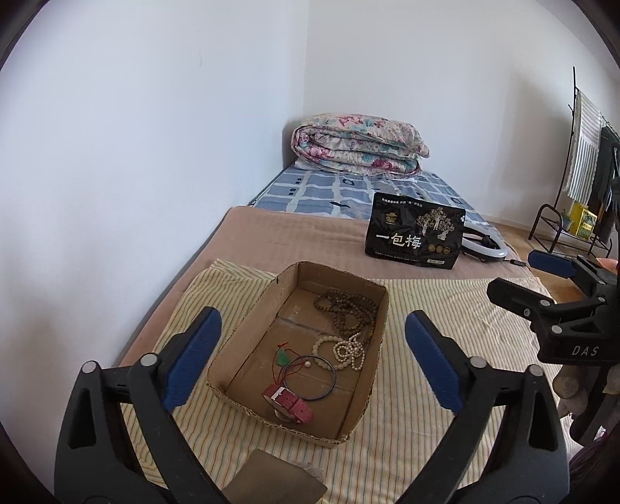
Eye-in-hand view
distance from the spot at (391, 132) to the spot at (321, 120) (centimeters): 36.4
distance the spot at (461, 93) to the spot at (288, 111) (centimeters): 131.6
straight-line distance the spot at (269, 121) to the spot at (423, 272) (centimeters): 82.5
camera depth of the spot at (321, 120) (centimeters): 111.5
